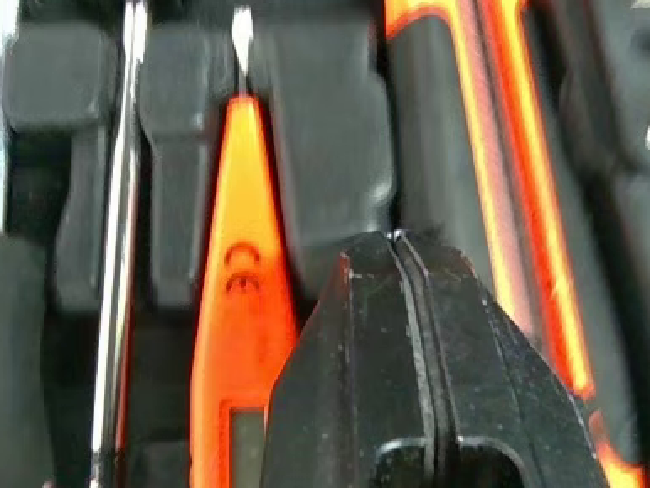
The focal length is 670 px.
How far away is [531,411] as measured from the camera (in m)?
0.064

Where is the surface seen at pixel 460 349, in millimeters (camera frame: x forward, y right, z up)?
(68, 14, -11)

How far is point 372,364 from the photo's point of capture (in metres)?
0.066

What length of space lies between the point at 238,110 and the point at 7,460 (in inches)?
2.58

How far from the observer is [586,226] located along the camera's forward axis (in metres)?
0.113

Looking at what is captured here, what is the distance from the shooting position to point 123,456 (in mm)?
105

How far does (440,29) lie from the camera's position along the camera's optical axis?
11.7 cm

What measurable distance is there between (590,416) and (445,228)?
0.037 m

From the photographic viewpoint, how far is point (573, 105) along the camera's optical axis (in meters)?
0.118

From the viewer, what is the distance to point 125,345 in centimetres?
10.8

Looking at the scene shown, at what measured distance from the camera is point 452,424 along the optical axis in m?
0.061

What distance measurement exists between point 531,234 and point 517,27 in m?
0.040

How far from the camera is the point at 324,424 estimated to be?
0.062 m

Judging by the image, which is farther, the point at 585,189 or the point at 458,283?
the point at 585,189

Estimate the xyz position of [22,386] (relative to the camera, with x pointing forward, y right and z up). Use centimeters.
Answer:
(10.2, -4.6, -2.1)

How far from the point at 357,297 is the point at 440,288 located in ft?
0.036

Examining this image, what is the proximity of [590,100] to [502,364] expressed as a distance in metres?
0.067

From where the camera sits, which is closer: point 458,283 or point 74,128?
point 458,283

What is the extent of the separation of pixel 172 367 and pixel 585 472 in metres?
0.070

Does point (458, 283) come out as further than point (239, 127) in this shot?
No

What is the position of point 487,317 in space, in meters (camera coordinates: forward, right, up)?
(0.074, 0.018, -0.008)
